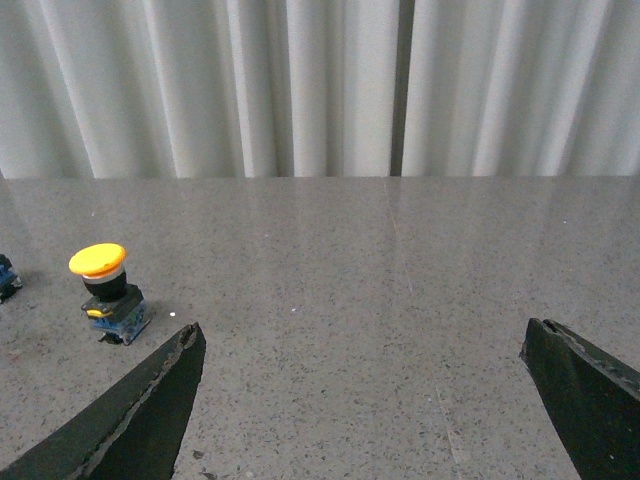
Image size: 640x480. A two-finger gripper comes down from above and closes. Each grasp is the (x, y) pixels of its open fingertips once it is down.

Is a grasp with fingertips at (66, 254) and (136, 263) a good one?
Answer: No

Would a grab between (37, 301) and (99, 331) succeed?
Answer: No

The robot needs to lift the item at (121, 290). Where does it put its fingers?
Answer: [[65, 303], [149, 276]]

